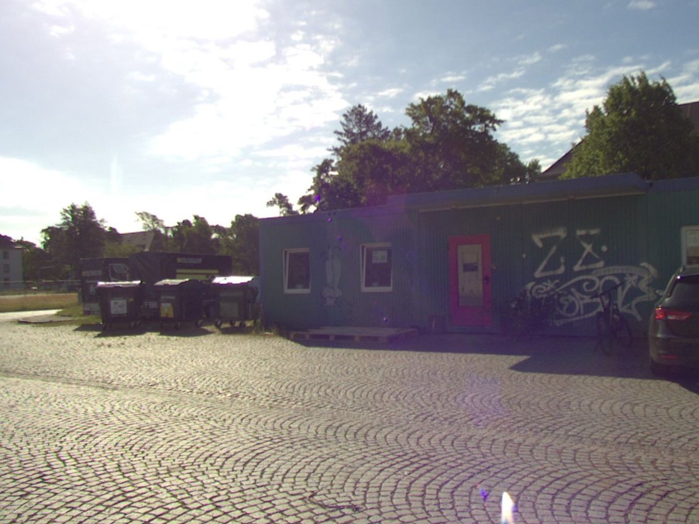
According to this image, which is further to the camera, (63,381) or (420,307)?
(420,307)

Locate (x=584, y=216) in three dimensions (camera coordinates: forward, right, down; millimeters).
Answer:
(12542, 4762, -887)

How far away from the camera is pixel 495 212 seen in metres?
13.5

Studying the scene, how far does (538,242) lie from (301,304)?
638 cm

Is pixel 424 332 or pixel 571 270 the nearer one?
pixel 571 270

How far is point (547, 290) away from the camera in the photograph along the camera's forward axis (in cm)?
1291

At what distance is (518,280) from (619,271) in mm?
2006

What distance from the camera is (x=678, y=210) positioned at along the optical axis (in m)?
11.6

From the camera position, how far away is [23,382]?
10.0 m

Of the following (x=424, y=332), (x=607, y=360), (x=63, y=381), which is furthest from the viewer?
(x=424, y=332)

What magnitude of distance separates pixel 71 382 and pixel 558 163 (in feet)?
224

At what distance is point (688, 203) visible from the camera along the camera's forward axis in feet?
37.9

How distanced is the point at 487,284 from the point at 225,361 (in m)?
7.84

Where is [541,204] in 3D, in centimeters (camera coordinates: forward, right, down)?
(1299, 404, -117)

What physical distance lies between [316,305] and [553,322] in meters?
6.21

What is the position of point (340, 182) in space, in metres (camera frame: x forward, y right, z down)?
(42.47, -0.61, -5.28)

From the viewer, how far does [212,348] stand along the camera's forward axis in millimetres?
13038

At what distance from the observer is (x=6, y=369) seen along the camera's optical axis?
11.8 m

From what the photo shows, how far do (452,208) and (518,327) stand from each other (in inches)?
120

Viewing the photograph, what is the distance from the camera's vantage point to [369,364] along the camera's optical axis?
32.6 ft

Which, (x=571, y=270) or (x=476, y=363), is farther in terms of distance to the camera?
(x=571, y=270)

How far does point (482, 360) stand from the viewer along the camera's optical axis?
980 cm

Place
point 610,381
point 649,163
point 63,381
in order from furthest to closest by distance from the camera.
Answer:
1. point 649,163
2. point 63,381
3. point 610,381
